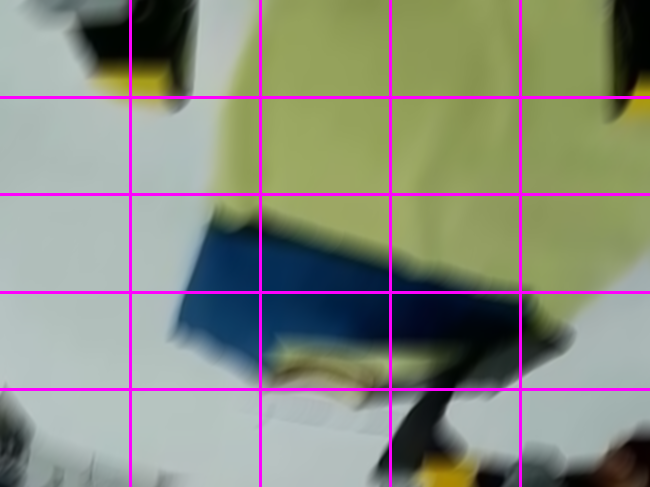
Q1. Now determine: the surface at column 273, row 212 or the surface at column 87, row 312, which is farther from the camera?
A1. The surface at column 87, row 312 is farther.

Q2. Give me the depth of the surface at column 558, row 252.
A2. Around 273 mm.

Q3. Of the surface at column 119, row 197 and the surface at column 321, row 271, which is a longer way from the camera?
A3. The surface at column 321, row 271 lies farther out.

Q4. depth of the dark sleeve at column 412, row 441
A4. It's about 239 mm away.

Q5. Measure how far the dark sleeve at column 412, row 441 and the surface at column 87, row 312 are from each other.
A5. About 313 mm, straight-line.

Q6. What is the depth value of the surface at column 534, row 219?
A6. Its depth is about 253 mm.

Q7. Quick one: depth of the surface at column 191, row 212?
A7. About 255 mm from the camera.

